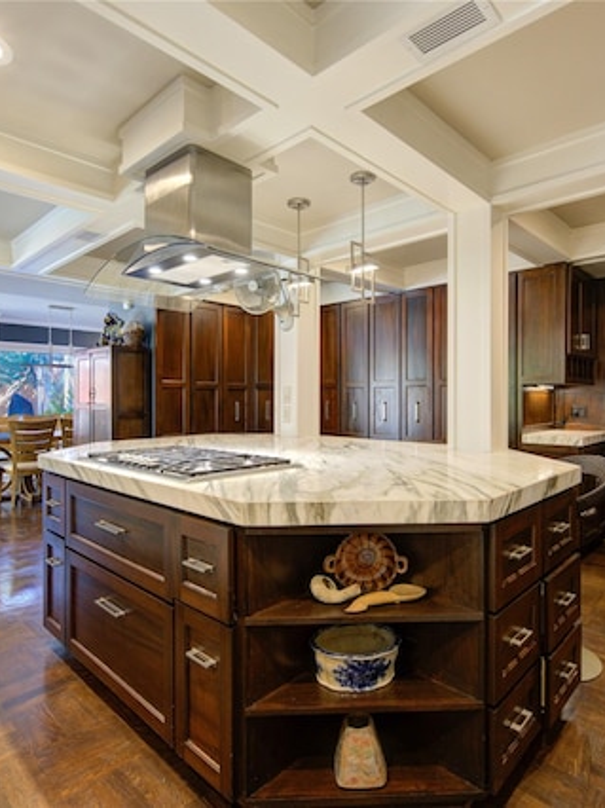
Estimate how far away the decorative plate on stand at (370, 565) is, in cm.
148.0
